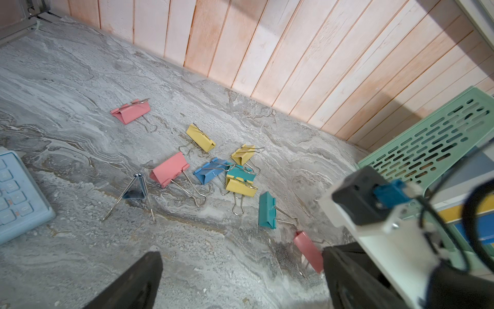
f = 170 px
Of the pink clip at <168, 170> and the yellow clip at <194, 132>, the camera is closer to the pink clip.
